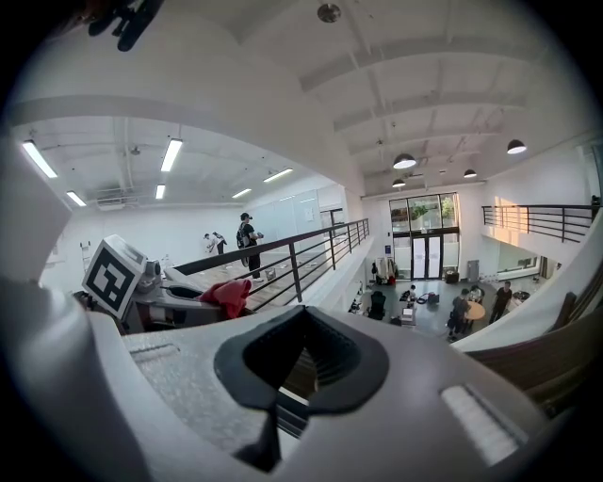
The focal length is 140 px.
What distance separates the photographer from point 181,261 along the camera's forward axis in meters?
4.645

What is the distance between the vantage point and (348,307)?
3.214 meters

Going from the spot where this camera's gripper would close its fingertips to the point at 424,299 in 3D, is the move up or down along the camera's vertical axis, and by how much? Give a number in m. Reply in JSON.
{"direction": "down", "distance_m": 2.537}

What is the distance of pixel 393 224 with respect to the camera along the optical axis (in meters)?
6.466

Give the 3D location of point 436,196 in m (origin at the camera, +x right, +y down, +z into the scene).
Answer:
(6.186, -1.921, 5.266)

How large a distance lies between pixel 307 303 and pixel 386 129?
473.7 centimetres

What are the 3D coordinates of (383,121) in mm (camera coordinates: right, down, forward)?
(2026, -3025, 2875)

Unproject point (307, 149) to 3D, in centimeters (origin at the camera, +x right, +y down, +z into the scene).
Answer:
(1.0, -150.9, 223.4)

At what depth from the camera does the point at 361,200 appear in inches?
259.83

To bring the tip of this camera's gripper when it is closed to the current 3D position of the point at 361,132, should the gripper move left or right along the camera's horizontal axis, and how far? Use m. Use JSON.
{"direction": "right", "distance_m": 1.562}

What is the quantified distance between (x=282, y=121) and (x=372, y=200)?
6174 millimetres

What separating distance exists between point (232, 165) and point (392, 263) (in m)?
7.971

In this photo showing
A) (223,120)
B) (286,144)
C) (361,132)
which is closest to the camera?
(223,120)

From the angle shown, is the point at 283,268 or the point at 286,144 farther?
the point at 283,268

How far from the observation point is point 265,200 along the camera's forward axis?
6074 millimetres

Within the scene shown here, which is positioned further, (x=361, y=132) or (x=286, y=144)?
(x=361, y=132)

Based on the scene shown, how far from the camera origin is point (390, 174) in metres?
5.920

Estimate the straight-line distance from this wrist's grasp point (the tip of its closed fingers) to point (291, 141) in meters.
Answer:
2.291

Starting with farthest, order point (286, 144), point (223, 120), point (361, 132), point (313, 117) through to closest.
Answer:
point (361, 132) → point (313, 117) → point (286, 144) → point (223, 120)

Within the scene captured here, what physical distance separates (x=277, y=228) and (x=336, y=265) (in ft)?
11.610

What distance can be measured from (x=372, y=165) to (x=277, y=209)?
14.717ft

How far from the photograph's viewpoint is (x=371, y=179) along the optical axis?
6.414 meters

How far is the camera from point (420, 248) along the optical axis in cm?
597.5

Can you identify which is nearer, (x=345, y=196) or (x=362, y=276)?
(x=345, y=196)

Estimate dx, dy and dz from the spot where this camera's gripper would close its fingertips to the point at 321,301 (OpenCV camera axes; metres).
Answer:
(0.200, 0.802, 1.653)

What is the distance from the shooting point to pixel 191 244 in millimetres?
5040

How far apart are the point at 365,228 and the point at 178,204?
8.071 meters
